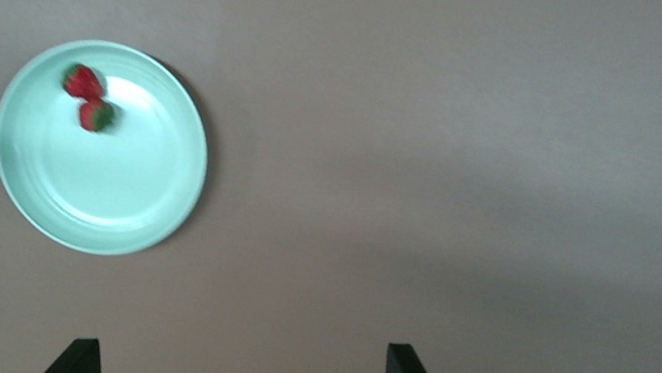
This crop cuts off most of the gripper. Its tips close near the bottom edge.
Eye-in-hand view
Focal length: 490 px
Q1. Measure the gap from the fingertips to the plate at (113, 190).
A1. 34.7 cm

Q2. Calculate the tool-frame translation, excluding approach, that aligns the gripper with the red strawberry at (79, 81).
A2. Left 16.5 cm / up 13.2 cm

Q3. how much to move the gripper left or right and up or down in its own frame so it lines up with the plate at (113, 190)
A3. Left 14.8 cm / up 3.1 cm

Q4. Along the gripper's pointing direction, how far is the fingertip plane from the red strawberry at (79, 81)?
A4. 28.2 cm

